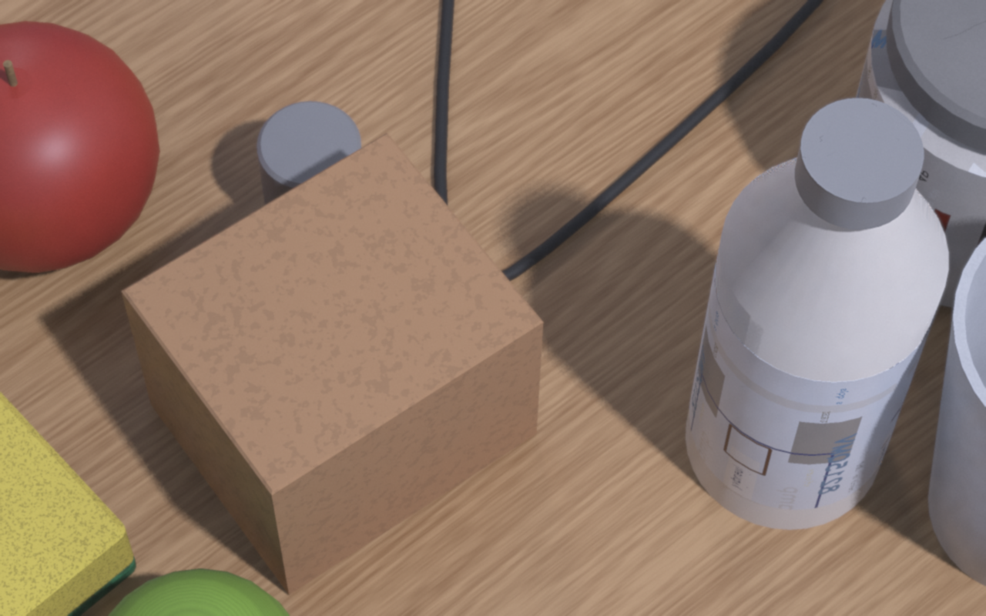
The box near [338, 359] — depth, in centimetres? Leave out the unit.
Answer:
66.5
does the point at [156, 99] exceed 40 cm in distance from the camera
Yes or no?
Answer:
yes
dist the point at [263, 266] to the point at [270, 56], in centimetres? Leave out the unit.
Answer:
14.2
the camera and the point at [452, 365] more than 45 cm apart? Yes or no?
Answer:
yes
Which object has the greater depth, the point at [586, 8] or the bottle near [816, 320]?
Answer:
point at [586, 8]
